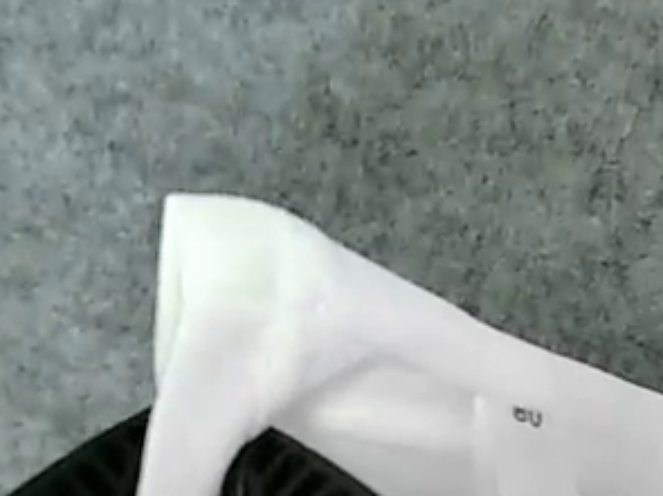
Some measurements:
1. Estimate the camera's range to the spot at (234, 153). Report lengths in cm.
~14.6 centimeters.
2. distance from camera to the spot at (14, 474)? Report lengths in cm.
~14.6 centimeters.
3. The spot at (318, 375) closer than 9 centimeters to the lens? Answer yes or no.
No.
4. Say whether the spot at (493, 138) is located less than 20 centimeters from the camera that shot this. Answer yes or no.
Yes.
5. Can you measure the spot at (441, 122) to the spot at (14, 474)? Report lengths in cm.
~8.1 centimeters.
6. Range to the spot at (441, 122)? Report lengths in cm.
~15.0 centimeters.
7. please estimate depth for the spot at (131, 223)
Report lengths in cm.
~14.5 centimeters.
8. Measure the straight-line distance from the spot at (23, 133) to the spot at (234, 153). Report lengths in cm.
~3.0 centimeters.
